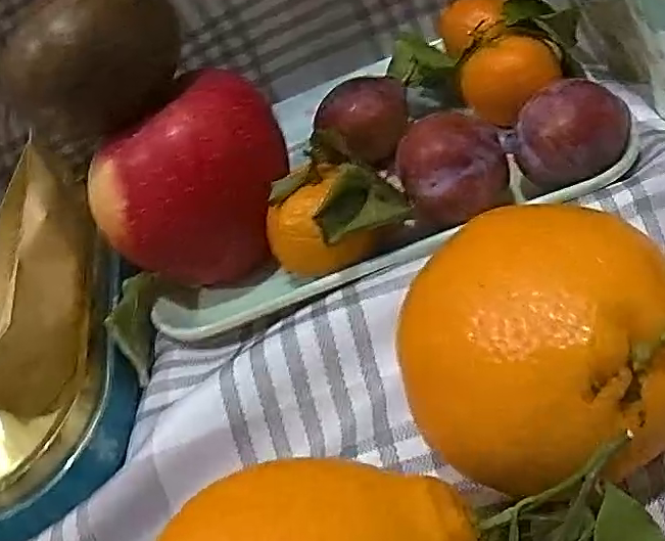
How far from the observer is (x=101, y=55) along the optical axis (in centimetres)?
23.6

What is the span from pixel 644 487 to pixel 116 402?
167mm

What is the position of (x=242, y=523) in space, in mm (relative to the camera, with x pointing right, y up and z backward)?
(-14, -40, -116)

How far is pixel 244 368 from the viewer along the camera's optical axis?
0.755 ft

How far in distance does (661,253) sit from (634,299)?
17 mm

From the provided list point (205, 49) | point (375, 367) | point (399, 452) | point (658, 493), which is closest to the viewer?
point (658, 493)

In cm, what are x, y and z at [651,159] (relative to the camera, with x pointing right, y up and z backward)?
(10.8, 4.2, -24.4)

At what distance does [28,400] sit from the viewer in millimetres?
241

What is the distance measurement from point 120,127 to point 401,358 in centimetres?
14.4

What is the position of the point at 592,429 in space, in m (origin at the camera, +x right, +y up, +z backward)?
(0.050, -0.029, -0.137)

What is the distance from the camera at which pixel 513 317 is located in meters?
0.146

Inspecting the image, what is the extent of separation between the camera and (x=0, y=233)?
27.5cm

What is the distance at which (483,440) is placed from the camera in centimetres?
15.1

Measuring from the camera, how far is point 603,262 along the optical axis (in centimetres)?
14.5

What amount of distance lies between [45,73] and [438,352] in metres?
0.164

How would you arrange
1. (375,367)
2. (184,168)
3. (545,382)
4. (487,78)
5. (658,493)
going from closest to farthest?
(545,382)
(658,493)
(375,367)
(184,168)
(487,78)

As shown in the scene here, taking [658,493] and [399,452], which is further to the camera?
[399,452]

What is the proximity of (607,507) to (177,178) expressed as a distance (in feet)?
0.577

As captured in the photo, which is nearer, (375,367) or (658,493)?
(658,493)

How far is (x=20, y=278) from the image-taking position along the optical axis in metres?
0.254

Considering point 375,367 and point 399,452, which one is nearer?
point 399,452

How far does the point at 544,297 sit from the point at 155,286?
0.181m

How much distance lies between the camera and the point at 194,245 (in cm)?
26.3
